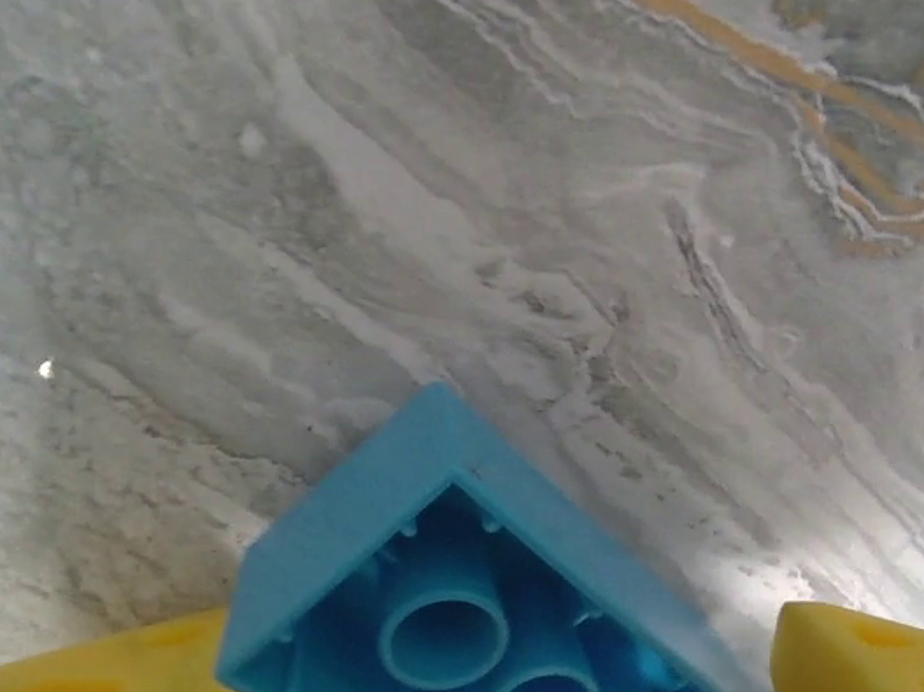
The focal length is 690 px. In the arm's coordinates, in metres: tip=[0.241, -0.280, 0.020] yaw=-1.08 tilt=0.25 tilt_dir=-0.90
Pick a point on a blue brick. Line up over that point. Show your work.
Blue brick: at (521, 617)
Spot straight below the gripper: (521, 641)
Gap right in the picture ≈ -0.003 m
Gap up in the picture ≈ 0.014 m
Picture right, in the arm's axes = (cos(yaw), sin(yaw)) = (cos(-1.08), sin(-1.08)) = (0.471, -0.882)
Picture up, in the arm's axes = (-sin(yaw), cos(yaw)) = (0.882, 0.471)
Move = gap right · picture right + gap up · picture up = -0.003 · (0.471, -0.882) + 0.014 · (0.882, 0.471) = (0.011, 0.009) m
New position = tip + move = (0.241, -0.280) + (0.011, 0.009) = (0.252, -0.271) m
Length of the move = √(0.011² + 0.009²) = 0.014 m
Lined up already (within 0.02 m)? 0.014 < 0.02, so yes
